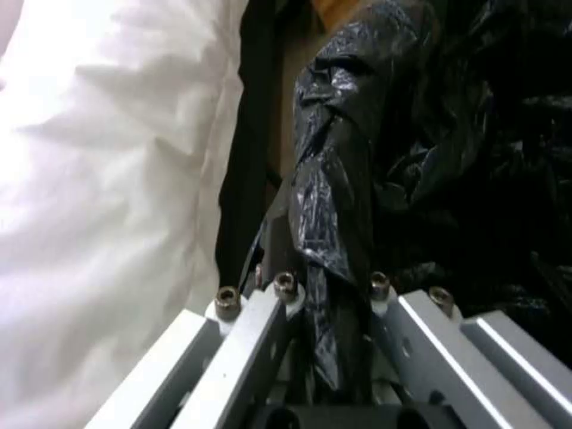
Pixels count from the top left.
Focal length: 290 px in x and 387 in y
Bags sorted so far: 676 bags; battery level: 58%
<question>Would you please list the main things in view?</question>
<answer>White fabric, black plastic, metal gripper fingers, screws</answer>
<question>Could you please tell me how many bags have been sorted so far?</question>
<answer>So far, 676 bags have been sorted.</answer>
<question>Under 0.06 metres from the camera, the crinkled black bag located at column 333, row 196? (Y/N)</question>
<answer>N</answer>
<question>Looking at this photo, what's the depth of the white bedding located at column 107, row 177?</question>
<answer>0.257 metres</answer>
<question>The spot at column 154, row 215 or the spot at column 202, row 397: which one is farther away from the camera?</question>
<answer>the spot at column 154, row 215</answer>
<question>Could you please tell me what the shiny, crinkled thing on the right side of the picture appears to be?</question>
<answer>A black plastic bag</answer>
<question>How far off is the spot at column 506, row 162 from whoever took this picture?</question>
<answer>0.172 metres</answer>
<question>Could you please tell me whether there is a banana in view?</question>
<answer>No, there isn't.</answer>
